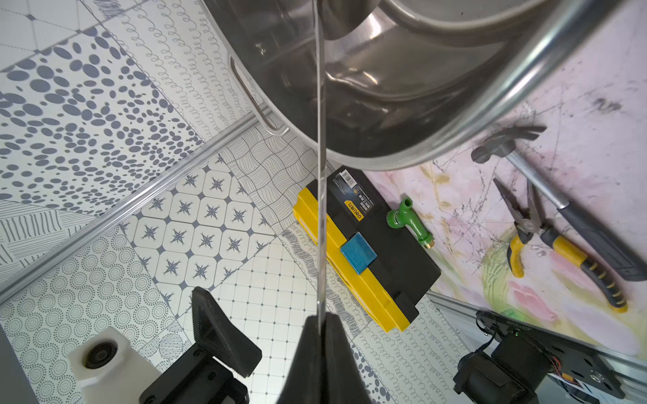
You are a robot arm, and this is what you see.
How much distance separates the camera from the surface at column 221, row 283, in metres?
around 0.648 metres

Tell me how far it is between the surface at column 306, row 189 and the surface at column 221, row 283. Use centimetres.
around 38.0 centimetres

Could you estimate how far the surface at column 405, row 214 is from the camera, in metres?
around 0.452 metres

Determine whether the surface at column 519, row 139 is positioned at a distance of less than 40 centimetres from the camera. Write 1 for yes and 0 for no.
1

